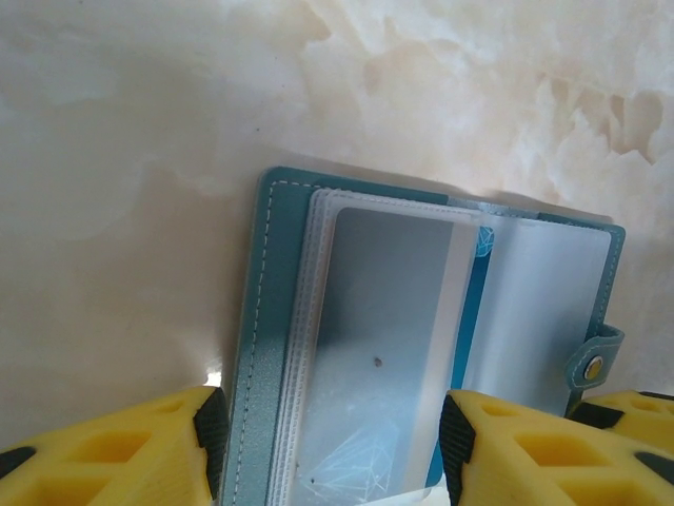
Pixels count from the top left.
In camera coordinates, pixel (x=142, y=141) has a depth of 0.085 metres.
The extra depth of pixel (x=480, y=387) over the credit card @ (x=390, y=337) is 0.024 metres.
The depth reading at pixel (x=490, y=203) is 0.137 metres.
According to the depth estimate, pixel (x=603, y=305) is 0.169 metres from the camera.
